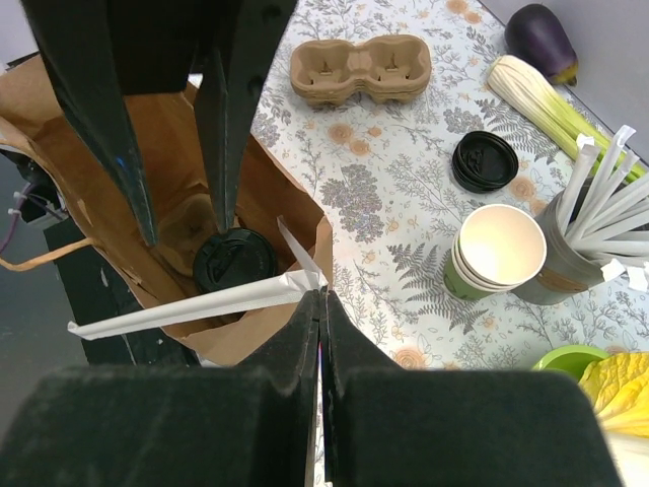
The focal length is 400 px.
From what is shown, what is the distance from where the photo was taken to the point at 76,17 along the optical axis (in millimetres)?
121

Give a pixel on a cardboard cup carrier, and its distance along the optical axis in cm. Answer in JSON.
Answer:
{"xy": [359, 69], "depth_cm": 60.3}

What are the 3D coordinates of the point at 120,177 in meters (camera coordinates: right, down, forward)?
(-0.086, -0.030, 0.166)

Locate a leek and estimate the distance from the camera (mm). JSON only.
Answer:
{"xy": [547, 101], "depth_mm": 606}

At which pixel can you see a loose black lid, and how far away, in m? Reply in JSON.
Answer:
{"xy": [485, 160], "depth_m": 0.580}

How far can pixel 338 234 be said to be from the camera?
57.7 centimetres

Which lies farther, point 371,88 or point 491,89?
point 491,89

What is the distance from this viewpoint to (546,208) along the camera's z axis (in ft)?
1.451

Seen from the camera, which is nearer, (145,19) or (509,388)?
(509,388)

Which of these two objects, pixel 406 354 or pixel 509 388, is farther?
pixel 406 354

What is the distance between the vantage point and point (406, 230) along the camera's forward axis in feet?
1.885

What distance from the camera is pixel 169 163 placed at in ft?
1.603

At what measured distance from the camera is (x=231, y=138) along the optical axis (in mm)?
178

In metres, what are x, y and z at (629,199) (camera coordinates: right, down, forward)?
(0.318, -0.051, 0.411)

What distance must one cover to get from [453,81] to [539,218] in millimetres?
331

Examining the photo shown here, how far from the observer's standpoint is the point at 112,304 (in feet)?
1.813

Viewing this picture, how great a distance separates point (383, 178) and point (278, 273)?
262mm

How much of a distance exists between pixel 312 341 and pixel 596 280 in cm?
43.3

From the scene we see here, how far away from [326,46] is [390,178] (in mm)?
237

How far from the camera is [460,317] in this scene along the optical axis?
1.731ft
